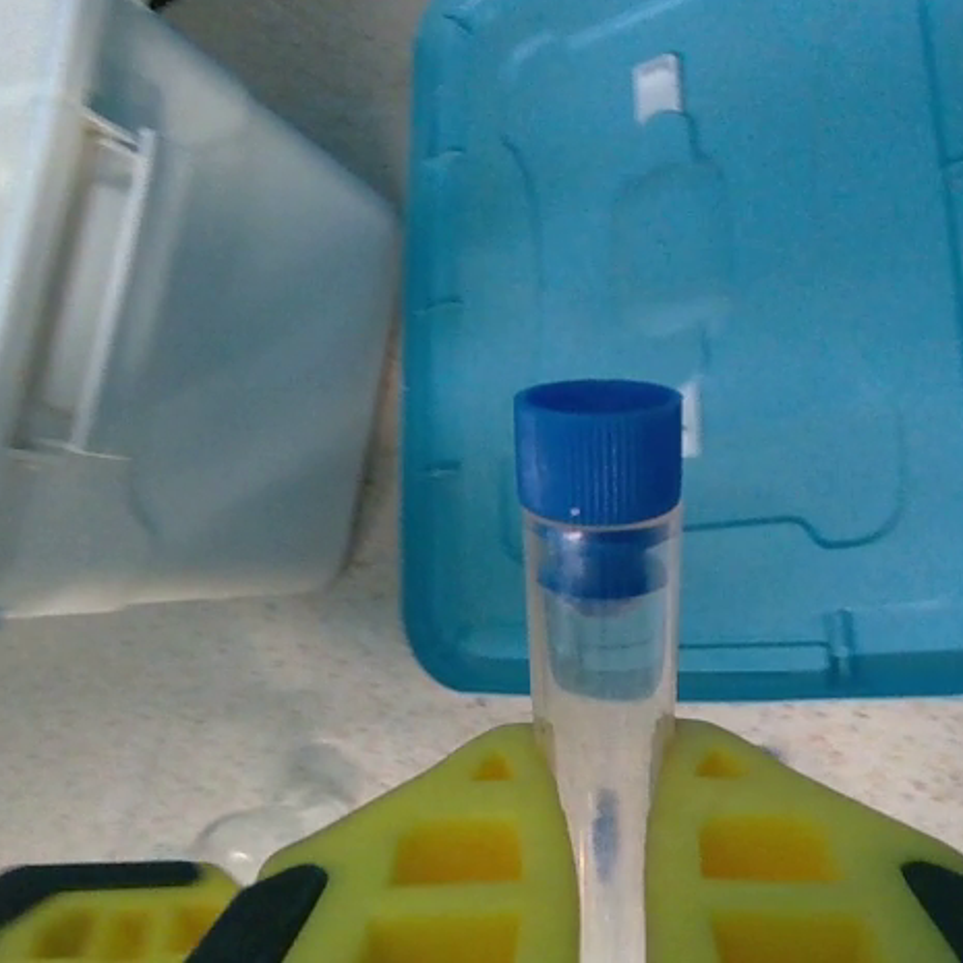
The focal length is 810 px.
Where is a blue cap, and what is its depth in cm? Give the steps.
Location: (597, 456)
Edge pixels: (516, 452), (680, 452)
Span in pixels = 680 - 516 = 164 px
Actual span ≈ 1.5 cm
Depth = focal length × actual span / span in pixels = 810 × 1.5 / 164 = 7.4 cm
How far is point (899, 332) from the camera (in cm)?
26.4
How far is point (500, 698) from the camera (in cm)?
32.6
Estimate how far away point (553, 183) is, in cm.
34.4
